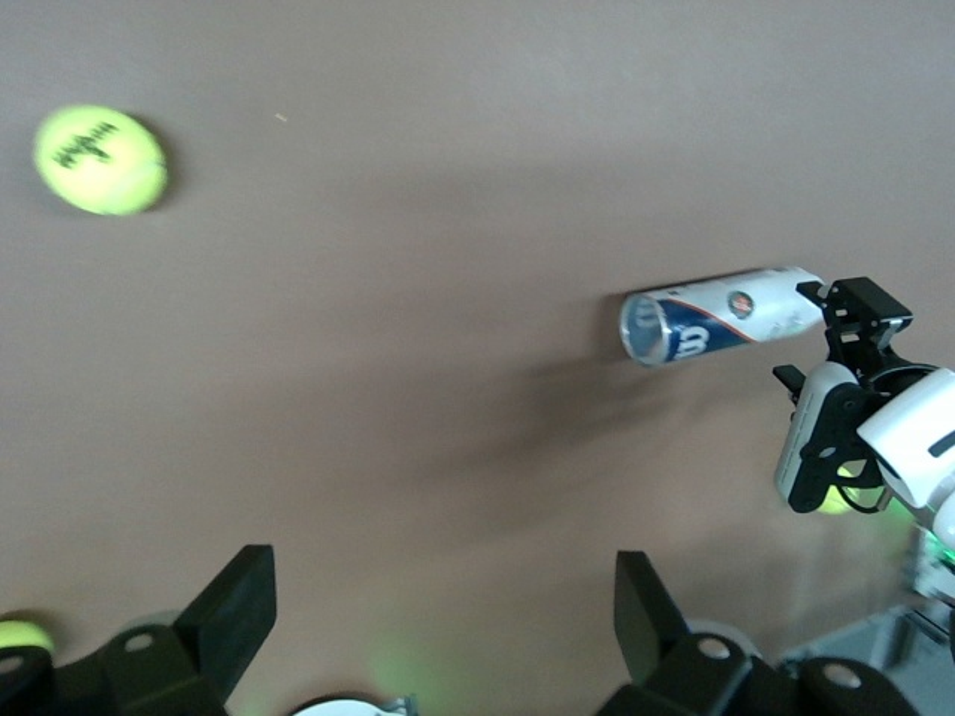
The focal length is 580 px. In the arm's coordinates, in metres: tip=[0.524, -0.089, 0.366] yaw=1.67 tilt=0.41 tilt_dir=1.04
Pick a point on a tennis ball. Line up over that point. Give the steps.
Tennis ball: at (97, 157)
Where the gripper would land: (325, 309)
Error right in the picture ~ -0.132 m
Error up in the picture ~ 0.125 m
Picture right, in the arm's axes = (cos(yaw), sin(yaw)) = (cos(1.67), sin(1.67)) = (-0.099, 0.995)
Picture up, in the arm's axes = (-sin(yaw), cos(yaw)) = (-0.995, -0.099)
Move = error right * picture right + error up * picture up = -0.132 * (-0.099, 0.995) + 0.125 * (-0.995, -0.099) = (-0.111, -0.144) m
Target = tip + move = (0.524, -0.089) + (-0.111, -0.144) = (0.413, -0.233) m
Distance to move = sqrt((-0.111)**2 + (-0.144)**2) = 0.182 m
Lined up already (within 0.02 m)? 0.182 >= 0.02, so no
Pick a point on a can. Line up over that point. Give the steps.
Can: at (672, 324)
Where the gripper would land: (325, 309)
Error right in the picture ~ 0.305 m
Error up in the picture ~ -0.028 m
Picture right, in the arm's axes = (cos(yaw), sin(yaw)) = (cos(1.67), sin(1.67)) = (-0.099, 0.995)
Picture up, in the arm's axes = (-sin(yaw), cos(yaw)) = (-0.995, -0.099)
Move = error right * picture right + error up * picture up = 0.305 * (-0.099, 0.995) + (-0.028) * (-0.995, -0.099) = (-0.002, 0.306) m
Target = tip + move = (0.524, -0.089) + (-0.002, 0.306) = (0.522, 0.217) m
Distance to move = sqrt((-0.002)**2 + 0.306**2) = 0.306 m
Lined up already (within 0.02 m)? 0.306 >= 0.02, so no
